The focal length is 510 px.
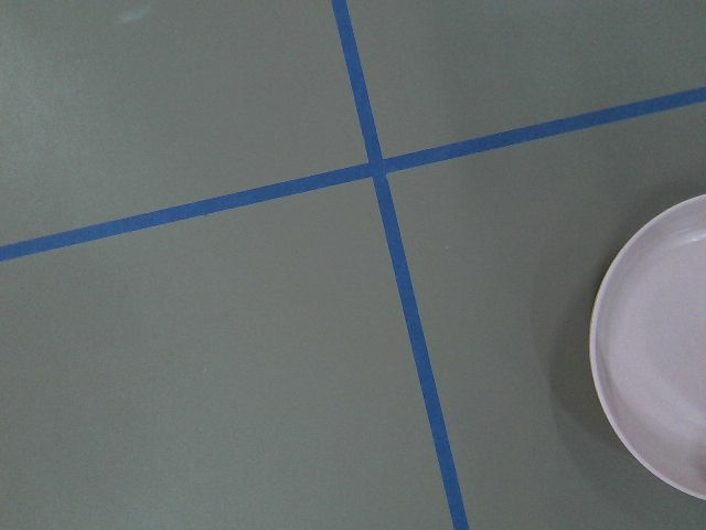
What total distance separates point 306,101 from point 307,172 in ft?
0.163

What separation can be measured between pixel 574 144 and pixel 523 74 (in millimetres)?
59

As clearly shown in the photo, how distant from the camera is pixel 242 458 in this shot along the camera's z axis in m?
0.348

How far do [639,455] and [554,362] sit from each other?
0.074 metres

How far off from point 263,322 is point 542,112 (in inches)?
9.47

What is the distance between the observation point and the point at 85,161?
35.2cm

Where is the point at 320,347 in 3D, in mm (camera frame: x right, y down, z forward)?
(-22, 55, 349)

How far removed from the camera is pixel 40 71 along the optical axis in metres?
0.354

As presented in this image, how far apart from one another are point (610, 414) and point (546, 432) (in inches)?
1.79

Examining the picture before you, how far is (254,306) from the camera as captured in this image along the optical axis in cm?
35.0

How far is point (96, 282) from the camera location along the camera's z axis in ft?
1.150

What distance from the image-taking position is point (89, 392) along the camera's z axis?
13.72 inches

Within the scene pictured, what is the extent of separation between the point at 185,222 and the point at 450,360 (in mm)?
204

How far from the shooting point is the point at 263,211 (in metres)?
0.352

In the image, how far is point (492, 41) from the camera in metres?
0.355

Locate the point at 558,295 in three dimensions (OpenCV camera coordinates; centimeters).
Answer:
(14.1, 1.9, 35.0)

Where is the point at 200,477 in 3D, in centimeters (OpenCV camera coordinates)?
(-10.4, 14.3, 34.7)

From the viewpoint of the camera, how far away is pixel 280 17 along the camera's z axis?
1.164ft
